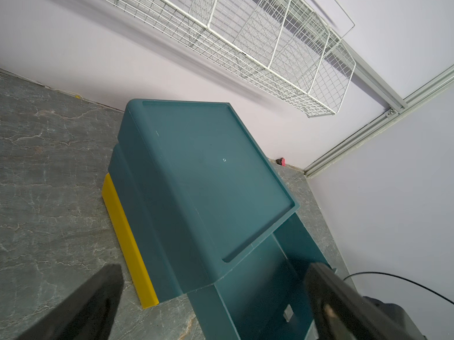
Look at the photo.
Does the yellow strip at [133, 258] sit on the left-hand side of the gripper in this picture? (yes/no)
yes

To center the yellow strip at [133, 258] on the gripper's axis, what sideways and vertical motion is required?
left by 4.6 inches and down by 6.5 inches

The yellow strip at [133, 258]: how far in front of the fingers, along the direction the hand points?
5.6 inches

